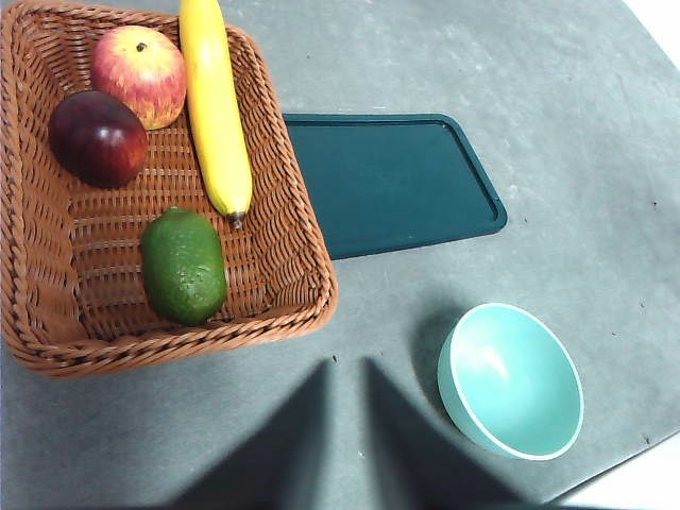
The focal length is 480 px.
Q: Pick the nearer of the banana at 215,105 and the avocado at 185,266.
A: avocado
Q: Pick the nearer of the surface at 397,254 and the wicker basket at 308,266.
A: wicker basket at 308,266
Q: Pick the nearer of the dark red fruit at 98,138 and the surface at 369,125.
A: dark red fruit at 98,138
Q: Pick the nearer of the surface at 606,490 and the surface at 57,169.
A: surface at 57,169
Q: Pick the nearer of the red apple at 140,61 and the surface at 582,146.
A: red apple at 140,61
